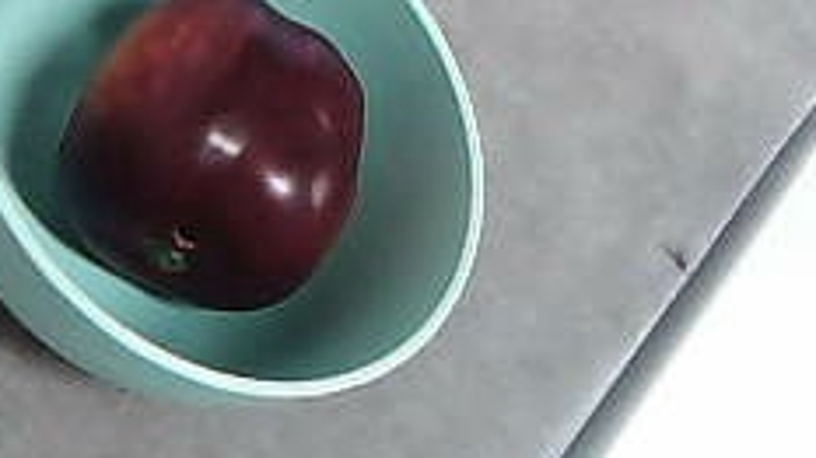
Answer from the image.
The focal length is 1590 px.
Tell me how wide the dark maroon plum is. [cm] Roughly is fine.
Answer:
6
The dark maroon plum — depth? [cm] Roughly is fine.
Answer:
32
